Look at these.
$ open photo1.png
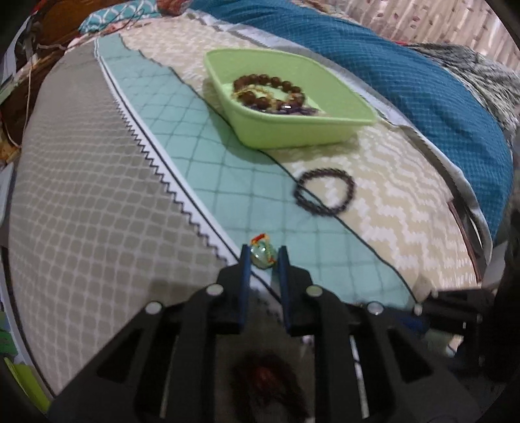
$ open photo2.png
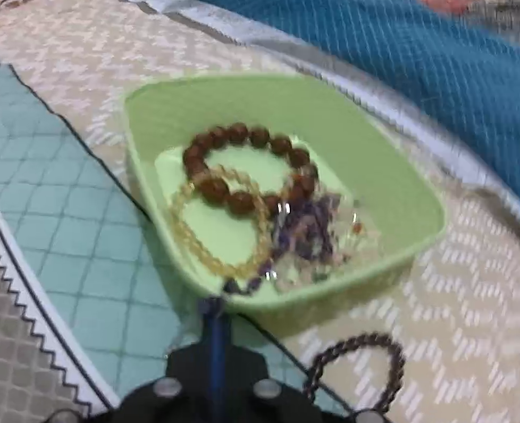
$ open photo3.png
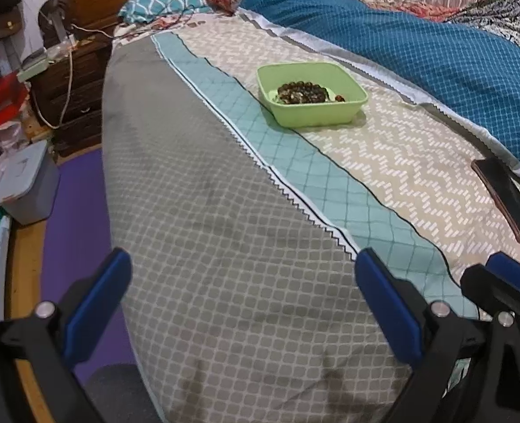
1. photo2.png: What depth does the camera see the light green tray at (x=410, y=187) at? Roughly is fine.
Roughly 21 centimetres
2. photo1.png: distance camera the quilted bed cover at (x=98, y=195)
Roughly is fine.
Roughly 11 centimetres
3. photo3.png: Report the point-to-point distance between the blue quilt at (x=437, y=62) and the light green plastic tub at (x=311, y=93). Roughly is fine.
Roughly 28 centimetres
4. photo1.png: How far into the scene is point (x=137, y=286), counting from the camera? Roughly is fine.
Roughly 9 centimetres
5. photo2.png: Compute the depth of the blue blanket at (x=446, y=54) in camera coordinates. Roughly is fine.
Roughly 31 centimetres
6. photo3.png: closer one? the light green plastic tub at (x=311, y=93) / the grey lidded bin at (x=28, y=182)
The light green plastic tub
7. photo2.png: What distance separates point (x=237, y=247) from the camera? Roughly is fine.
Roughly 18 centimetres
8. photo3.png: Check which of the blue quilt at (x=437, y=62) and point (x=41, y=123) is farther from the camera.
Point (x=41, y=123)
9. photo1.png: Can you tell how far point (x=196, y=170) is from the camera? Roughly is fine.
Roughly 15 centimetres
